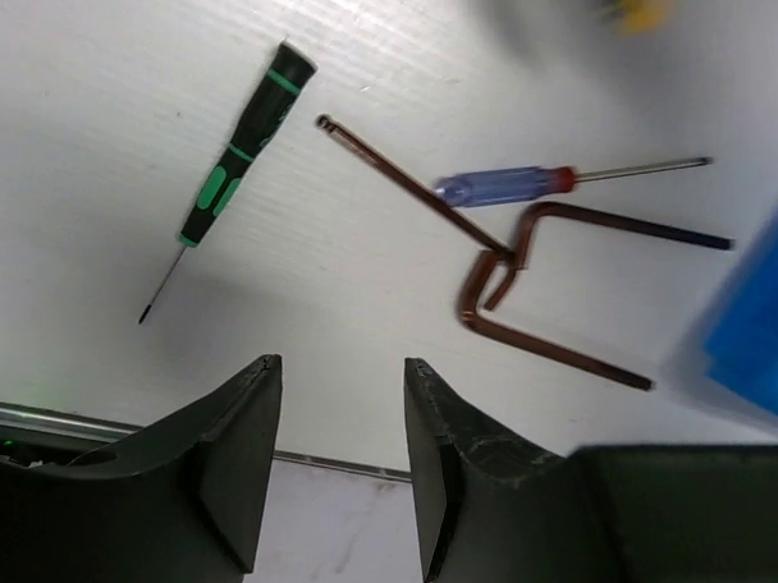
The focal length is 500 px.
Someone faces the lens and wants the green-handled screwdriver at [289, 70]. Starting from the thin screwdriver at [486, 188], which way should they reach, their right or left? right
Switching this landscape shot to portrait by rotating it 90 degrees to the right, is the thin screwdriver at [486, 188] above or below the green-handled screwdriver at [289, 70]? below
To crop the green-handled screwdriver at [289, 70] out of the photo while keeping the long brown hex key at [498, 255], which edge should you trim from: top or bottom? top
Would a sideways shift to the camera's left take the gripper toward or away from the long brown hex key at [498, 255]? away from
